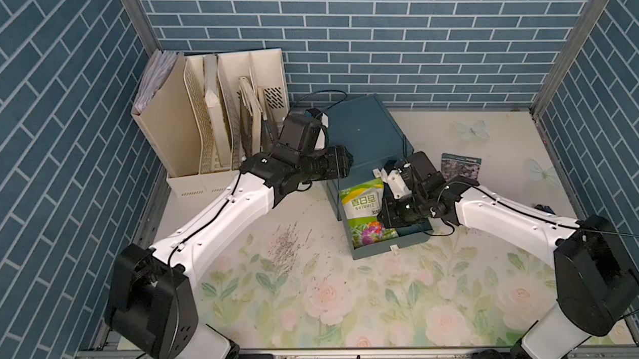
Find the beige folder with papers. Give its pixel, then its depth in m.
(164, 103), 0.847 m
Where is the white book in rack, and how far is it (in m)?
(213, 96), 0.889 m
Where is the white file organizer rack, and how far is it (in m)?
(245, 104), 0.959 m
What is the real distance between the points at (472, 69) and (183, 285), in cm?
100.9
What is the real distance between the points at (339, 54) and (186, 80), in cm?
43.0
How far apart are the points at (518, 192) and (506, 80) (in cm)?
36.9
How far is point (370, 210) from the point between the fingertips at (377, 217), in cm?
2.4
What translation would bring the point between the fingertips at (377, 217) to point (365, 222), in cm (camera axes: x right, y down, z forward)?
-3.0, 1.1, -0.9
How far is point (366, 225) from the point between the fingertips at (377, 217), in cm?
3.4
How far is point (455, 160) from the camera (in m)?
1.100
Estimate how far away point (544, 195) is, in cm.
104.9
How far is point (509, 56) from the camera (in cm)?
111.7
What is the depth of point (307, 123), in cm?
63.1
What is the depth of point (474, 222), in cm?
60.4
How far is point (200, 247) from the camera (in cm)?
46.5
